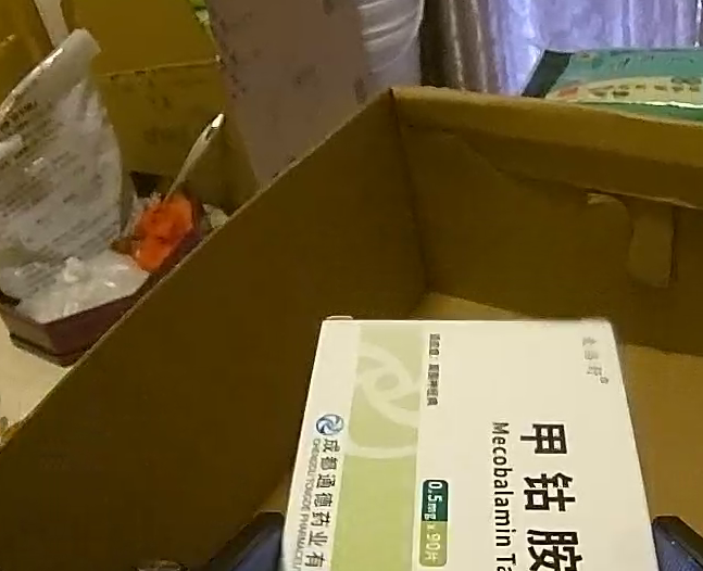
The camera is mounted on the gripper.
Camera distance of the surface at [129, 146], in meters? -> About 1.159 m
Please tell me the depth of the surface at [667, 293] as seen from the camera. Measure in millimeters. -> About 356 mm
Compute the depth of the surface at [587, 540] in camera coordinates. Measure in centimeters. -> About 12.4 cm
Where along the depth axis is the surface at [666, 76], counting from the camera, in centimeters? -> About 50.1 cm
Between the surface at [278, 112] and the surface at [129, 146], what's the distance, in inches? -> About 8.9 in
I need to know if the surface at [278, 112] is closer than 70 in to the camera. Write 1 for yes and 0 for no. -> 1
